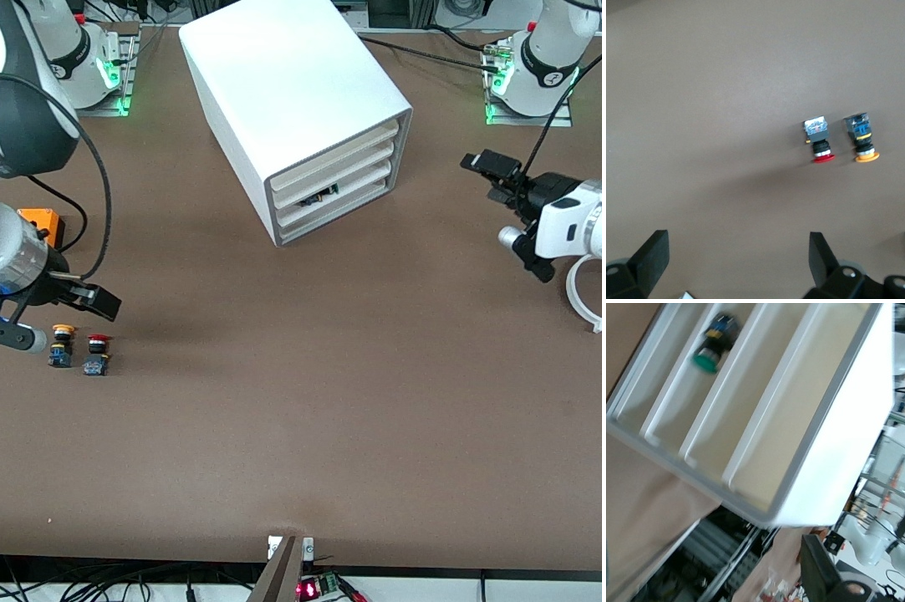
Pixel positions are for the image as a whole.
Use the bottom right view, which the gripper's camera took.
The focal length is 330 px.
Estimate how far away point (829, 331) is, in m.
0.368
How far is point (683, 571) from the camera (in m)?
0.765
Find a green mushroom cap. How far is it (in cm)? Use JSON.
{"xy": [713, 346], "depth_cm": 43.4}
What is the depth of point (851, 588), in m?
0.104
